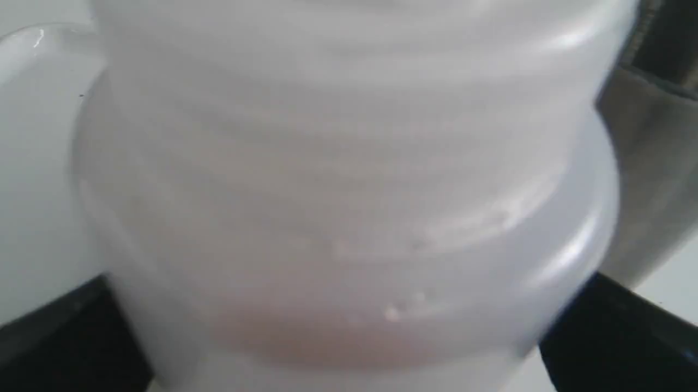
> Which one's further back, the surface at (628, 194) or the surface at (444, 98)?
the surface at (444, 98)
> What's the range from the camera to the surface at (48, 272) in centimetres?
about 19.1 centimetres
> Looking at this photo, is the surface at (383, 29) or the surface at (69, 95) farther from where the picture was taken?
the surface at (383, 29)
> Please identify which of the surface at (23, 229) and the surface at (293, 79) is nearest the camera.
the surface at (23, 229)
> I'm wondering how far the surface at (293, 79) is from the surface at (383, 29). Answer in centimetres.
about 7.5 centimetres
